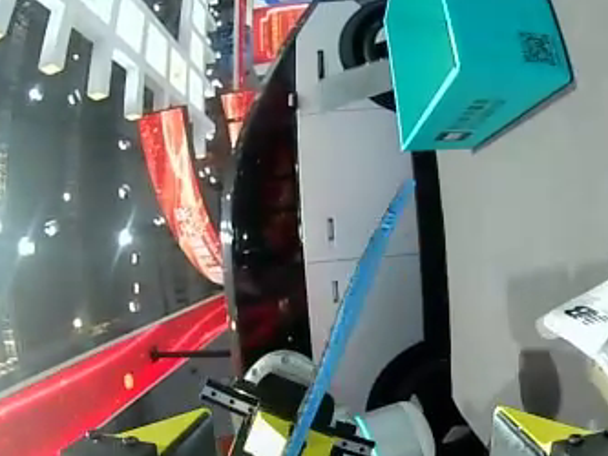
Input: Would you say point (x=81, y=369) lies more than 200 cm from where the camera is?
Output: yes
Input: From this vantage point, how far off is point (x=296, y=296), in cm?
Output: 265.3 cm
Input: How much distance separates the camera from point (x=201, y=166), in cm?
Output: 610.9 cm
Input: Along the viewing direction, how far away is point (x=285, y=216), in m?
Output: 2.689 m
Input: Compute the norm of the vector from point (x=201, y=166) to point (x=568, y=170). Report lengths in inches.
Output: 241.7 in
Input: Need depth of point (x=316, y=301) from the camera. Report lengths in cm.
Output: 257.5 cm
